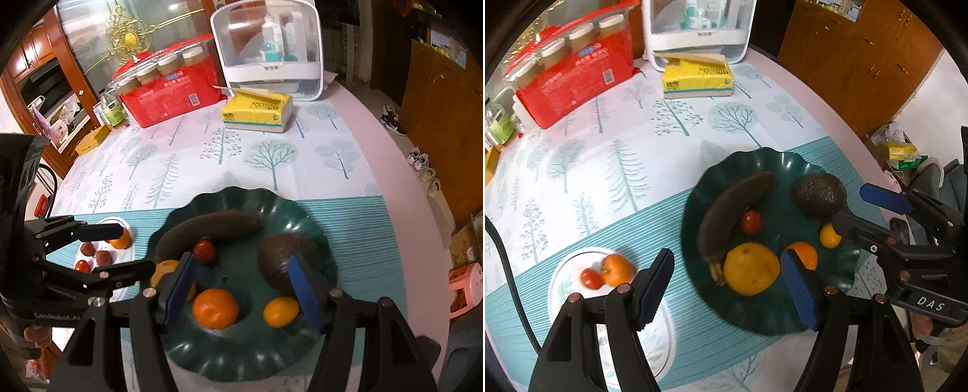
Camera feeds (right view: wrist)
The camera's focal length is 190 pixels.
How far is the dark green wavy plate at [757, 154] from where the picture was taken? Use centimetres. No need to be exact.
Approximately 25 centimetres
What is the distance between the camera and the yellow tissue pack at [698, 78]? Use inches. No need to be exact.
Approximately 11 inches
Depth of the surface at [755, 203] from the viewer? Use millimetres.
Approximately 233 millimetres
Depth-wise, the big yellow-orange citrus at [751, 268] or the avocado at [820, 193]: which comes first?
The big yellow-orange citrus
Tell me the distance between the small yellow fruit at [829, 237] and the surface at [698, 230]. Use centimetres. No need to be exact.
Approximately 16 centimetres
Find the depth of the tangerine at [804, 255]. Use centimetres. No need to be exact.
Approximately 18 centimetres
